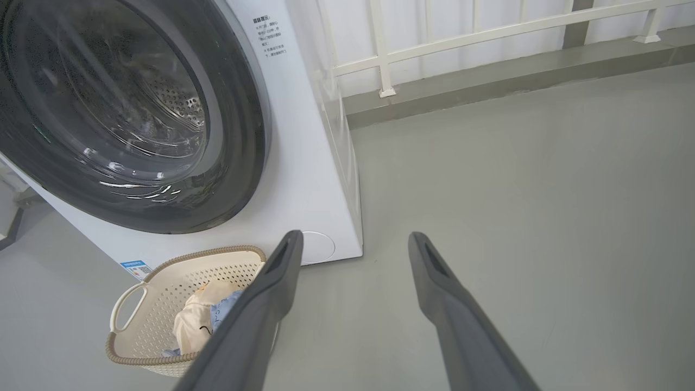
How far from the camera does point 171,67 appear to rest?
0.382m

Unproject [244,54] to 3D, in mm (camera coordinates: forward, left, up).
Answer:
(311, 121, 166)

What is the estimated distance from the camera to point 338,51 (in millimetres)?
1086

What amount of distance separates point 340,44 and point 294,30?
0.859 meters

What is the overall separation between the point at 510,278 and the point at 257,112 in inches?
19.72

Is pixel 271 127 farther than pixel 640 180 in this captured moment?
No

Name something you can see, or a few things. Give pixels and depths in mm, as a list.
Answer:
- white railing [461, 37]: 1027 mm

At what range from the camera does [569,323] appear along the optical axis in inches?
15.51

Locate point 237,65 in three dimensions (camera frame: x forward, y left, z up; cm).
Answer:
(30.6, 12.7, 15.0)

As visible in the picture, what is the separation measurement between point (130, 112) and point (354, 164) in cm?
49.5

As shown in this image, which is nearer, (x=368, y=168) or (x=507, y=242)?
(x=507, y=242)

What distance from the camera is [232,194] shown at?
0.423 metres

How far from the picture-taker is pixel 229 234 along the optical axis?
54.2 centimetres

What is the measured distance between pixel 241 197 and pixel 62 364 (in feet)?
2.099

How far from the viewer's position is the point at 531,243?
521 millimetres

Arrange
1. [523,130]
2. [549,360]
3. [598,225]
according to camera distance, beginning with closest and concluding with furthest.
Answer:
[549,360], [598,225], [523,130]

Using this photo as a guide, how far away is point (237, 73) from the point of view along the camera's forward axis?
30.8cm

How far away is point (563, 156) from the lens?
0.688m
